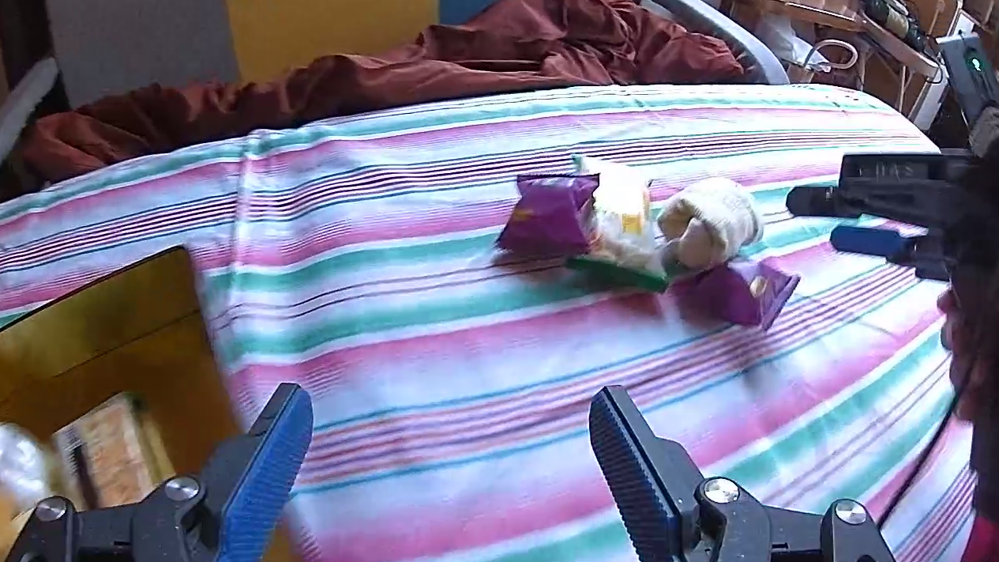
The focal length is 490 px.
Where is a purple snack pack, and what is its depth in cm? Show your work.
Position in the image: (546, 223)
Endpoints: (548, 175), (548, 255)
Size in the image = 255 - 175 = 80 px
Actual size ≈ 4.7 cm
Distance from the camera = focal length × actual size / size in the image = 490 × 4.7 / 80 = 28.8 cm
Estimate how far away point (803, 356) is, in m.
0.24
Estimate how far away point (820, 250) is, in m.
0.29
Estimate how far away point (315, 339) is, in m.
0.25
